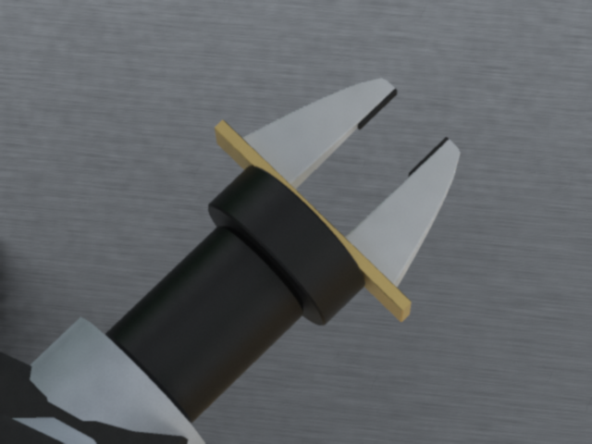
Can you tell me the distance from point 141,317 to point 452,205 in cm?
109.7

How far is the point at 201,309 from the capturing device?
1.037m

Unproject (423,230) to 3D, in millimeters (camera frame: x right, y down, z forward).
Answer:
(56, 4, 1067)

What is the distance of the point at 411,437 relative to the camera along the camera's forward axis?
6.658 feet

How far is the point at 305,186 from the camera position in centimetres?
213.8

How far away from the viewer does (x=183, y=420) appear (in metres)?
1.026

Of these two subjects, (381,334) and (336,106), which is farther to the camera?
(381,334)

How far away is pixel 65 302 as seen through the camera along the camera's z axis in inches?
82.91

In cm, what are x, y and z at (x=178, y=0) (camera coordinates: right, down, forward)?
(-10.8, -20.5, 222.9)

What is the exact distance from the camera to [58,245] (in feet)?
6.989

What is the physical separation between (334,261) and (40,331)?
42.68 inches

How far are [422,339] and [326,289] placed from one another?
1.029 m

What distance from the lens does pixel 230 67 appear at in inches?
86.42

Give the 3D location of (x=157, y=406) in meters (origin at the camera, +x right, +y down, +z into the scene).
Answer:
(-0.059, 0.078, 1.018)

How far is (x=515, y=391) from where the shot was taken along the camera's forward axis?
6.694ft

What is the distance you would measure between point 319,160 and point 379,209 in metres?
0.036

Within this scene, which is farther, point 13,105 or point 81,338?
point 13,105

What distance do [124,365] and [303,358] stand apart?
105.2 centimetres

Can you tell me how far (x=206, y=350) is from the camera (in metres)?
1.036

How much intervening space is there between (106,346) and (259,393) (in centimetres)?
103.8
